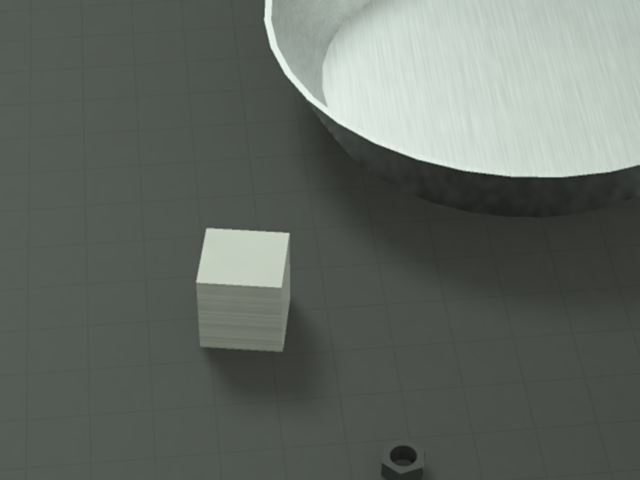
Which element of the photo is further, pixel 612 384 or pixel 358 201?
pixel 358 201

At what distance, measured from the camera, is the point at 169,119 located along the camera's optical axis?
36.26 inches

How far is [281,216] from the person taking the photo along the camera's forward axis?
0.871 meters

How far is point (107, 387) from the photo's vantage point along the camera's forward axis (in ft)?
2.607

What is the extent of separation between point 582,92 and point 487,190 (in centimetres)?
11.3

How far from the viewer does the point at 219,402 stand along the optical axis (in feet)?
2.588

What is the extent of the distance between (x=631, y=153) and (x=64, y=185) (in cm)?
26.2

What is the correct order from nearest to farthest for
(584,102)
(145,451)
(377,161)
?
(145,451) → (377,161) → (584,102)

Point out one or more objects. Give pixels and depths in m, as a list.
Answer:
- block (243, 289): 0.786 m

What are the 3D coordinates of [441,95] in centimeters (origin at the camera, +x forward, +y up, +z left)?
(92.8, 6.9, -5.8)

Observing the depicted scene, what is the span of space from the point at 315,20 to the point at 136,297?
193 mm

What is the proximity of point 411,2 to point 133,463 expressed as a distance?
1.064 feet

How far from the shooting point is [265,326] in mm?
800

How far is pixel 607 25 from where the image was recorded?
968 millimetres

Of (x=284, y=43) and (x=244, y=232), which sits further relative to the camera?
(x=284, y=43)

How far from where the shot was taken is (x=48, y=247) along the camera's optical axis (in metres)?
0.856

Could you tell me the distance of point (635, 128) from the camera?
0.910m

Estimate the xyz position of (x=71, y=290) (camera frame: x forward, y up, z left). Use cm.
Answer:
(83.6, -2.2, 10.7)
